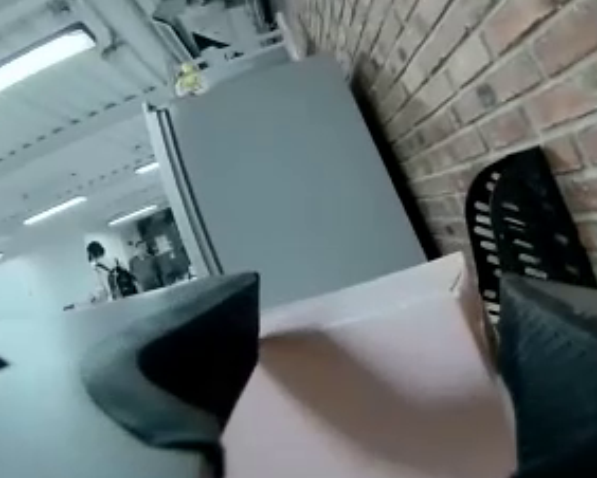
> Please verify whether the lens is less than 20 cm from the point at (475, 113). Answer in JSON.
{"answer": false}
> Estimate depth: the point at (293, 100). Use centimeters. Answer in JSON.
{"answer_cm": 79.5}
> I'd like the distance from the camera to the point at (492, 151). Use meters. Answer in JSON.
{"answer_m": 0.436}
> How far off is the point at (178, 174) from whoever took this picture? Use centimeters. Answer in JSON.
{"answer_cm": 80.9}
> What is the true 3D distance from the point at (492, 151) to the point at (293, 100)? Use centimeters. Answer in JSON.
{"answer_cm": 54.1}
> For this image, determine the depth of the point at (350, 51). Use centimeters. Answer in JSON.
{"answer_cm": 83.7}
